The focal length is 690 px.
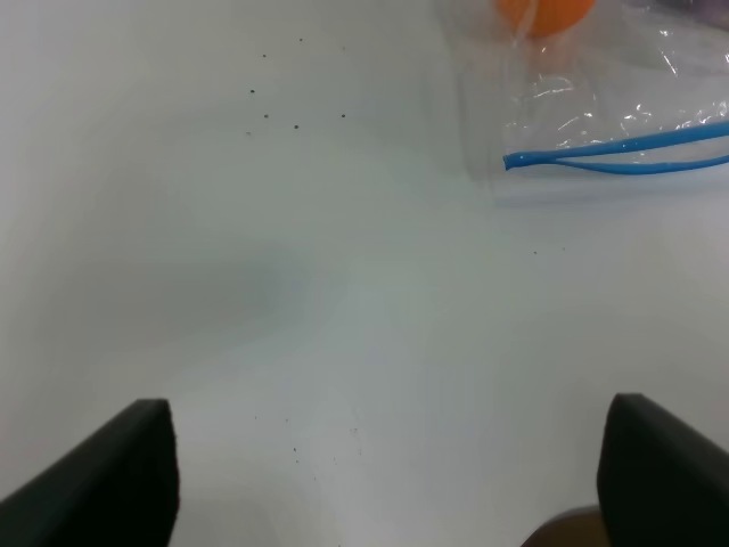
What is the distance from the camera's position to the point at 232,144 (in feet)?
1.32

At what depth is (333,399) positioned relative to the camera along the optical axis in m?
0.33

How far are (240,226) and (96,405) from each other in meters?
0.12

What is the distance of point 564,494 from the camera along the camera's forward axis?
0.32 m

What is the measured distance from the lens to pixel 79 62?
1.391 ft

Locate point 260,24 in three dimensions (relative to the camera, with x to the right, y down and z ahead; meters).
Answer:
(-0.064, -0.153, 0.436)

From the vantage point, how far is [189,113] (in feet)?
1.35

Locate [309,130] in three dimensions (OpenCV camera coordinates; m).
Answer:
(-0.032, -0.082, 0.407)

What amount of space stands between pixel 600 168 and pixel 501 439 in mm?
170

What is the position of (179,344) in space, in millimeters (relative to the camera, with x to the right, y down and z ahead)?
(-92, 38, 349)

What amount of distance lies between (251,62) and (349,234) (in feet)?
0.43

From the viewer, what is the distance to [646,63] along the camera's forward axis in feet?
1.43

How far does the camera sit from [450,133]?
40.8cm

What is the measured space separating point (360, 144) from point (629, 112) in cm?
16.5

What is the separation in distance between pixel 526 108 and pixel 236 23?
18.7cm

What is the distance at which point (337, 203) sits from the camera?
1.271 feet

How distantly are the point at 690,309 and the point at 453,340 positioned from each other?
0.399 ft

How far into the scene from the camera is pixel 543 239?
1.228ft
